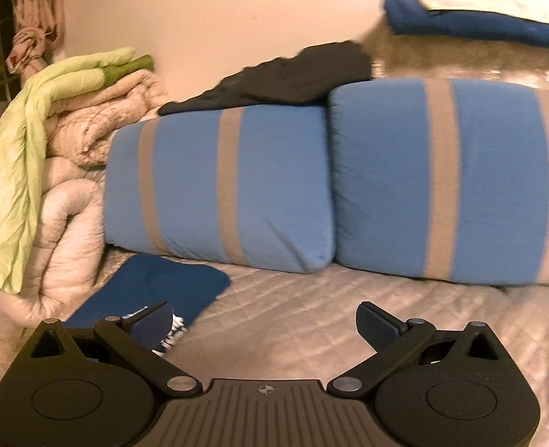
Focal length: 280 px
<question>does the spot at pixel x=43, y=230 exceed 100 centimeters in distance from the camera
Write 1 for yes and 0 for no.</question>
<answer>0</answer>
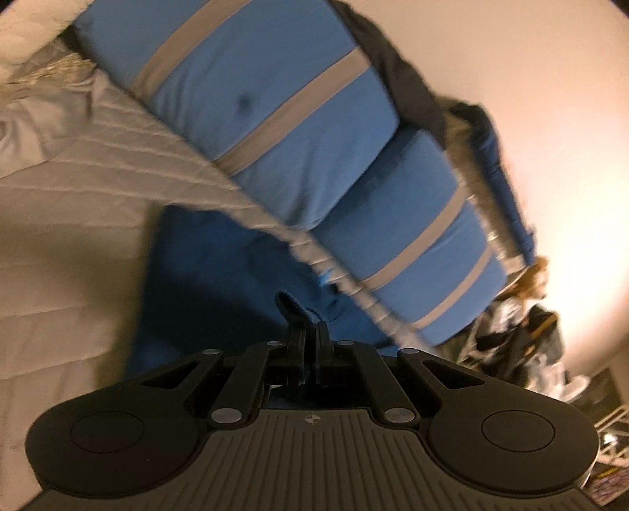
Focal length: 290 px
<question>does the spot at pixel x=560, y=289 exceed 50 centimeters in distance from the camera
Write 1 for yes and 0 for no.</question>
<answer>1</answer>
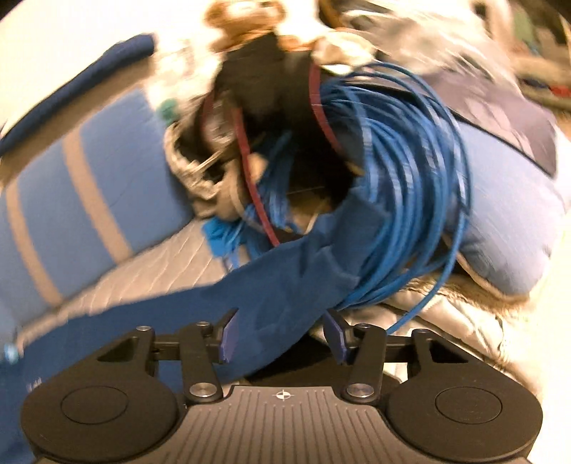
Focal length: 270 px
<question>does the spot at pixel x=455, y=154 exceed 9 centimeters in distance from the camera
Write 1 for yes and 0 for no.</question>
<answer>1</answer>
